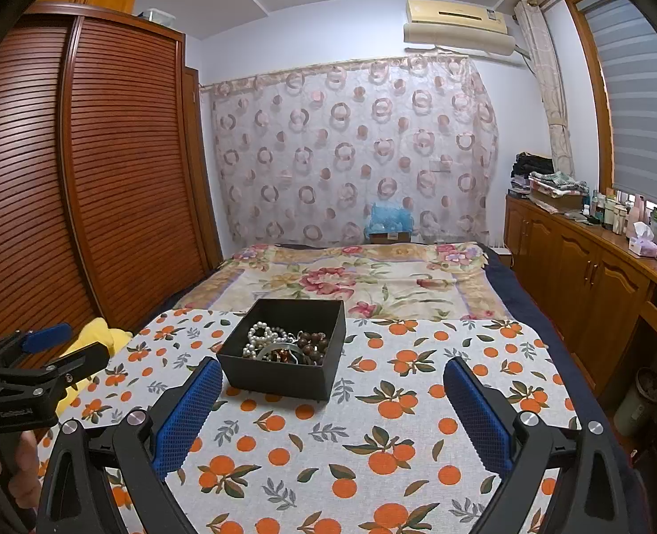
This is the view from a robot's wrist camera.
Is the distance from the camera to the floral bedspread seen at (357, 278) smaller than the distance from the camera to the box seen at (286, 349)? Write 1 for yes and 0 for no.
0

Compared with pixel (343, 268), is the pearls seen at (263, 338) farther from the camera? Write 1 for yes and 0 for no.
0

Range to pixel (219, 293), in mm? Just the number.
1098

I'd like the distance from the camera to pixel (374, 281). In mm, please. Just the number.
1162

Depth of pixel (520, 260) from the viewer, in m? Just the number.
1.681

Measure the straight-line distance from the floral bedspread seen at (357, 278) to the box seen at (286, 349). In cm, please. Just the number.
88.8

